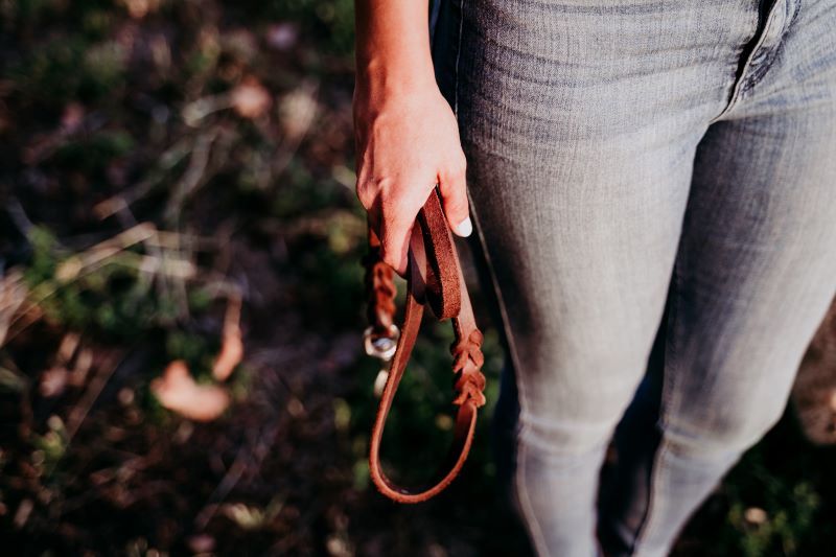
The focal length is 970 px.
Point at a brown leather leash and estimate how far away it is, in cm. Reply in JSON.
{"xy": [398, 345], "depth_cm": 70.0}
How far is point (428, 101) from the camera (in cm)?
64.2
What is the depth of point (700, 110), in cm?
66.7
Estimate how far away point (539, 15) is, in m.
0.619
